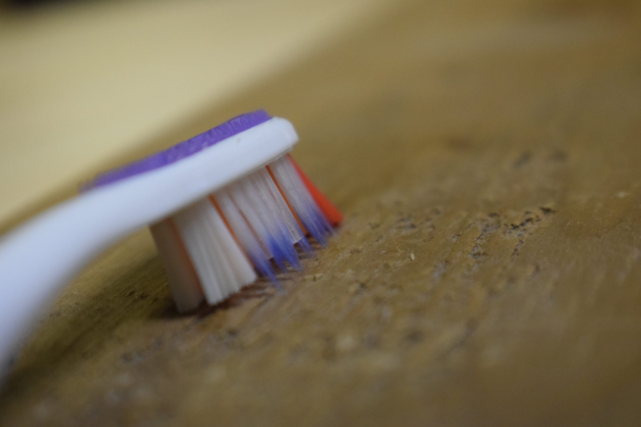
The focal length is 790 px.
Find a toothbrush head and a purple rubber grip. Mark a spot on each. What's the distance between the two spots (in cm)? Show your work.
Toothbrush head: at (233, 209), depth ≈ 12.0 cm
Purple rubber grip: at (181, 149), depth ≈ 11.1 cm
Difference across the image ≈ 1.1 cm
Depth difference = 12.0 − 11.1 = 0.9 cm
Straight-line distance = √(difference across the image² + depth difference²) = √(1.1² + 0.9²) = 1.4 cm
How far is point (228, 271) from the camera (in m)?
0.117
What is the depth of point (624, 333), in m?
0.095
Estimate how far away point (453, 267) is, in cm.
11.2
